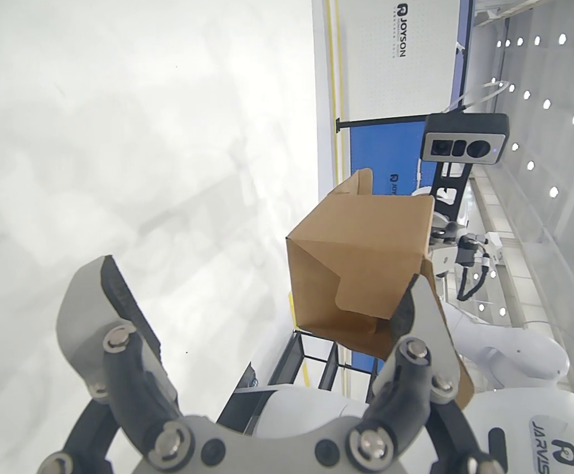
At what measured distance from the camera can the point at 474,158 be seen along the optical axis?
0.25 meters

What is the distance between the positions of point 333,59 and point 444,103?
1121 mm

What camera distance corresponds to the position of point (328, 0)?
251.7 centimetres

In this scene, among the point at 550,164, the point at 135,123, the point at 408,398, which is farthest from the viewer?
the point at 550,164

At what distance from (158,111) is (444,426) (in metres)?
0.30

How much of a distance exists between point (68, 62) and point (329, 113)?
2.97 m

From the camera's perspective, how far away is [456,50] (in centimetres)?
234.9

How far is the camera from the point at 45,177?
0.17 metres

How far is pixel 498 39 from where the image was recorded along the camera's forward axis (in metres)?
5.39

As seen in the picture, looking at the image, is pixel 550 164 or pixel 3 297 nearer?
pixel 3 297

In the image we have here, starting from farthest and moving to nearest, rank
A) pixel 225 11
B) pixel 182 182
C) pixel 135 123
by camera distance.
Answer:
pixel 225 11, pixel 182 182, pixel 135 123

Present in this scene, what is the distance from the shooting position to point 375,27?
2.50 metres

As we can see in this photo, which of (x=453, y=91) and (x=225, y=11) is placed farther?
(x=453, y=91)

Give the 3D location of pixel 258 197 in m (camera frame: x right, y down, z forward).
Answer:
(-0.048, -0.066, 0.456)

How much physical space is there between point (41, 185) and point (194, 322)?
0.22 m

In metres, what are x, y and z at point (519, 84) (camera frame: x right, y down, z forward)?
(4.864, -3.203, 5.709)

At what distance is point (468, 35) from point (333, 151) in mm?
1459

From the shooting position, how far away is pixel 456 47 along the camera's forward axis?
2.37m

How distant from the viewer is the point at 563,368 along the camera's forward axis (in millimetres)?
438

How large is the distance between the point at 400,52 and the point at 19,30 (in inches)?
119.73

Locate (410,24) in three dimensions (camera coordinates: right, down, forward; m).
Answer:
(1.053, -1.806, 2.373)

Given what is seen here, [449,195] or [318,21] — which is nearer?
[449,195]

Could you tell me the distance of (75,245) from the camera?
188 millimetres
